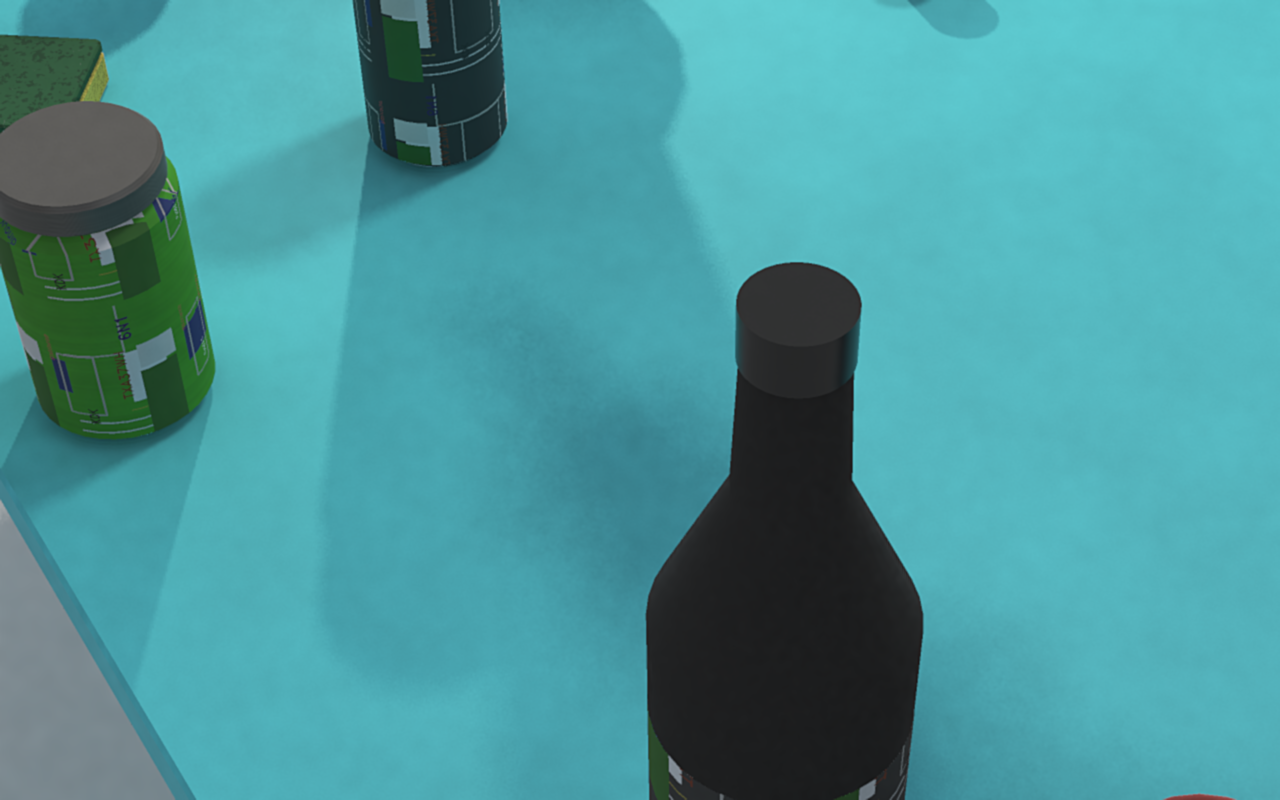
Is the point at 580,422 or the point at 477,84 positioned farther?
the point at 477,84

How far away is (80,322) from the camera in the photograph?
88.1 centimetres

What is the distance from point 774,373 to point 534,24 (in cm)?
63.2

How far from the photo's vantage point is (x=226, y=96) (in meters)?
1.100

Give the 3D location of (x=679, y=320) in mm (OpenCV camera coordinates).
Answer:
(17, -34, 981)

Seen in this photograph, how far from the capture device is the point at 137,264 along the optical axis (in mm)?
872

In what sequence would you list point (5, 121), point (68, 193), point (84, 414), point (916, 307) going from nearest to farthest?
point (68, 193) < point (84, 414) < point (916, 307) < point (5, 121)

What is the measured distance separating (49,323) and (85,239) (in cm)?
4.6

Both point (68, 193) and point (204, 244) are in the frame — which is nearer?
point (68, 193)

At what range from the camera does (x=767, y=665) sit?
0.589 m

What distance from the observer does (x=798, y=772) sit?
0.610 meters

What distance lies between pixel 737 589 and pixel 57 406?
0.429m

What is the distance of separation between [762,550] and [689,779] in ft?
0.282

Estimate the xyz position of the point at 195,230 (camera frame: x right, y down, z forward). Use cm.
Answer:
(-20.1, -7.7, 102.9)

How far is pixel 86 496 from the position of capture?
0.913 metres

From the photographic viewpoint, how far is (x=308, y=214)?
1036 millimetres

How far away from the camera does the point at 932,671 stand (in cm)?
84.3
